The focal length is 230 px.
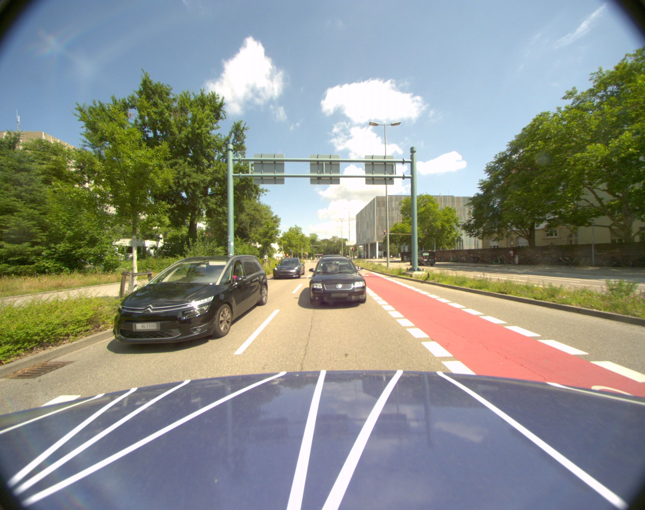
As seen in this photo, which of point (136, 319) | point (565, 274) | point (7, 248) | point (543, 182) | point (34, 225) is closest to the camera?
point (136, 319)

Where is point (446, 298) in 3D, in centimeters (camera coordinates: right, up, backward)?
(420, -140, -773)

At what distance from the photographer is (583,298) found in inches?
245

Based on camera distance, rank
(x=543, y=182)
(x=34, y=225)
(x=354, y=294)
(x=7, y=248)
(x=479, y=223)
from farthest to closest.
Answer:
(x=479, y=223) > (x=543, y=182) > (x=34, y=225) > (x=7, y=248) > (x=354, y=294)

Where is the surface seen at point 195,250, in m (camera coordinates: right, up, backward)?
(-11.57, 0.66, -20.45)

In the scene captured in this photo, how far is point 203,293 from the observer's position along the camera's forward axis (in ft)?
14.1

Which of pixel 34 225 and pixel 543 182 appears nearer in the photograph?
pixel 34 225

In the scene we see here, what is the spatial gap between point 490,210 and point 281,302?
29387 millimetres

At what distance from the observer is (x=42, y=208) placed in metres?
12.6

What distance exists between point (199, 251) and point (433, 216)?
4546 centimetres

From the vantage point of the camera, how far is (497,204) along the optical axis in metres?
27.4

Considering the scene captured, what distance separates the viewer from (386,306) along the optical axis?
7.08 meters

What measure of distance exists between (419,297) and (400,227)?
45.3 metres

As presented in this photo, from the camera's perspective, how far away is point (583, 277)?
15.8 metres

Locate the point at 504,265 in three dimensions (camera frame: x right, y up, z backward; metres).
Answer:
(23.13, -0.95, -29.03)

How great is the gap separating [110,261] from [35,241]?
3.19m

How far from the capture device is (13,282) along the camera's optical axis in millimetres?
11001

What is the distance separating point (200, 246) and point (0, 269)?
423 inches

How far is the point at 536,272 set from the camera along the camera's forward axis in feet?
68.3

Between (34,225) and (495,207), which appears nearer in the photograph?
(34,225)

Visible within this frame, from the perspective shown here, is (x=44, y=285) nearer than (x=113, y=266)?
Yes

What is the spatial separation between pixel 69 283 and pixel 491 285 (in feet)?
60.6

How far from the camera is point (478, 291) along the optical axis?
26.8ft
